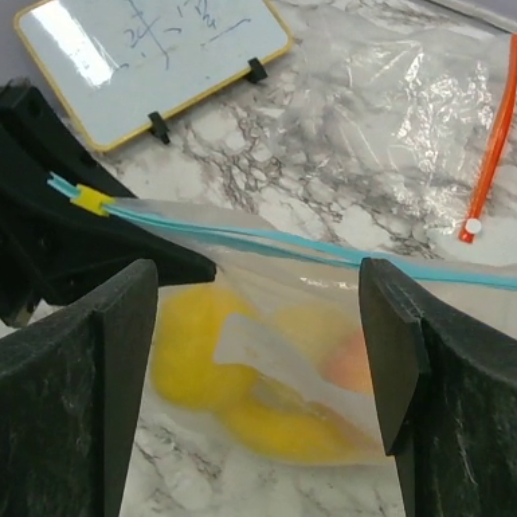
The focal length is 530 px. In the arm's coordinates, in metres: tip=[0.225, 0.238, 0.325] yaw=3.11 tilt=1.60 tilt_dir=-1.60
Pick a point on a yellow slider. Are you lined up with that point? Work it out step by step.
Yellow slider: at (89, 199)
Where the gripper would land, going straight down: (340, 506)
Error right in the picture ≈ -0.084 m
Error up in the picture ≈ 0.071 m
Picture right, in the arm's axes = (cos(yaw), sin(yaw)) = (cos(3.11), sin(3.11)) = (-1.000, 0.032)
Picture up, in the arm's axes = (-sin(yaw), cos(yaw)) = (-0.032, -1.000)
Move = error right × picture right + error up × picture up = -0.084 × (-1.000, 0.032) + 0.071 × (-0.032, -1.000) = (0.082, -0.074) m
Goal = tip + move = (0.225, 0.238) + (0.082, -0.074) = (0.307, 0.164) m
Distance to move = √(0.082² + (-0.074)²) = 0.110 m
Lined up (within 0.02 m)? 0.110 ≥ 0.02, so no
